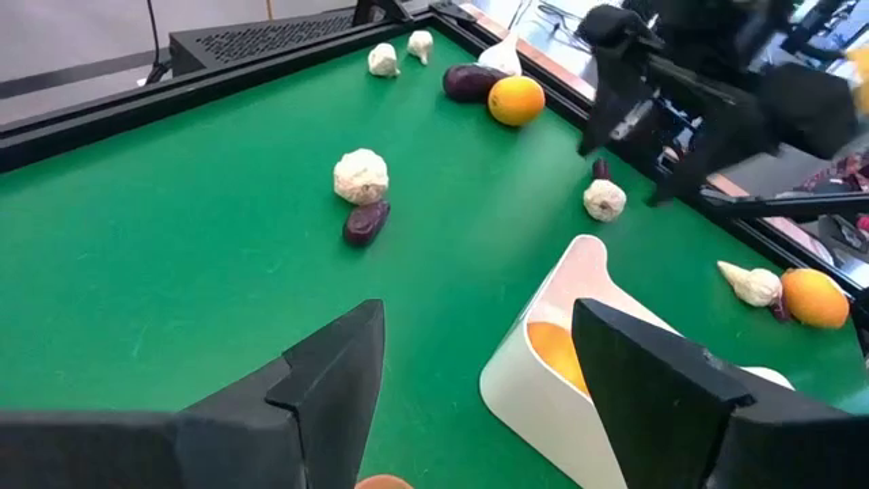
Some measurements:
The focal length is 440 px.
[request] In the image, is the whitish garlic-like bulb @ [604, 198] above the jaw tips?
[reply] Yes.
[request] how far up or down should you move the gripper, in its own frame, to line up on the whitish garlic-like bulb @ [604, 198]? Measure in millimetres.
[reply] Down by 58 mm.
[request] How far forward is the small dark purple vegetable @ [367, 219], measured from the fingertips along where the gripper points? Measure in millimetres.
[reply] 236 mm.
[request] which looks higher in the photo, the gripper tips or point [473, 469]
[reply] The gripper tips.
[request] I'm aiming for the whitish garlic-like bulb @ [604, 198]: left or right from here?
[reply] Right.
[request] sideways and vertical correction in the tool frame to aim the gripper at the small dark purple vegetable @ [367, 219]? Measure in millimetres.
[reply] Left by 67 mm; down by 41 mm.
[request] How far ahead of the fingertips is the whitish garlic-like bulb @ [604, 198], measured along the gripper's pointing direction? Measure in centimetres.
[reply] 37.6 cm.
